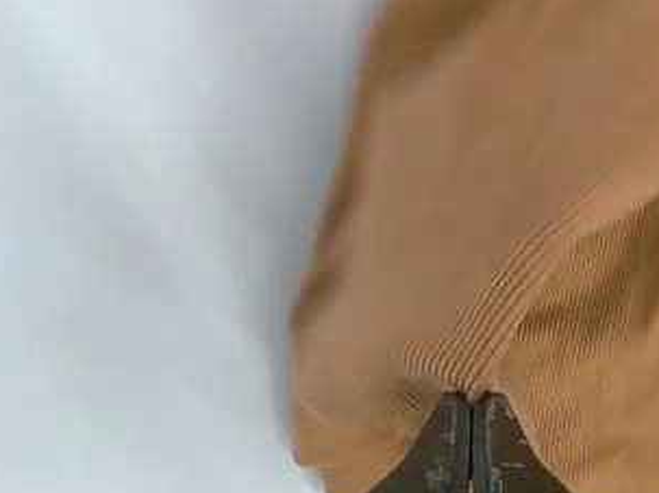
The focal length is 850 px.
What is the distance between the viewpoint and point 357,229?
0.266 meters

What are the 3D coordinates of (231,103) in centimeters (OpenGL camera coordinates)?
(-3.0, 4.5, -28.0)

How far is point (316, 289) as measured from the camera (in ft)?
0.904

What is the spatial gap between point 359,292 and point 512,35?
9.2cm

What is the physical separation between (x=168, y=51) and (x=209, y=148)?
3.2 cm

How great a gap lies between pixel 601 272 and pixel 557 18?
0.264ft

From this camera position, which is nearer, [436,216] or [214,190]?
[436,216]

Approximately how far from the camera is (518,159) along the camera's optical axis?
9.25 inches

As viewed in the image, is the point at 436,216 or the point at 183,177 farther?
the point at 183,177

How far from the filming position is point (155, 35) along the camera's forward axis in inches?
11.05

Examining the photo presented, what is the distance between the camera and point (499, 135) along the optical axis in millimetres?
244

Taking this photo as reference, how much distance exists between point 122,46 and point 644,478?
0.219 metres

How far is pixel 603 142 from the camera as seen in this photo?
0.744 ft

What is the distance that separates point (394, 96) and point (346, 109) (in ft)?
0.053

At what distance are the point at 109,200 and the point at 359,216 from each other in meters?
0.081

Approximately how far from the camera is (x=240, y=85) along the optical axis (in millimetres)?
280

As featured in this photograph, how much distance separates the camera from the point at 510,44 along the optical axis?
0.845 ft

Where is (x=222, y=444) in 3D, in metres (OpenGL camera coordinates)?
(-0.035, -0.066, -0.288)

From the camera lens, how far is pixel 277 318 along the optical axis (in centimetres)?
28.3

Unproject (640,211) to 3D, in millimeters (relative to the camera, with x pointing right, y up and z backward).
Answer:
(99, 12, -260)

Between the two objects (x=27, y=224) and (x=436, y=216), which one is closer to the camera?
(x=436, y=216)
